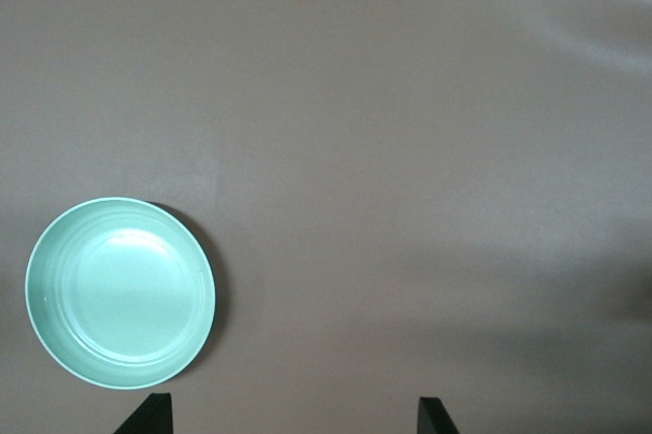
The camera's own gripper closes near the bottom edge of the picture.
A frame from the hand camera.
Give the end-effector-frame move to the pale green plate near <121, 290>, all three parts. [millimetres] Number only. Use signs: + is right and down and forward.
-204, -8, 279
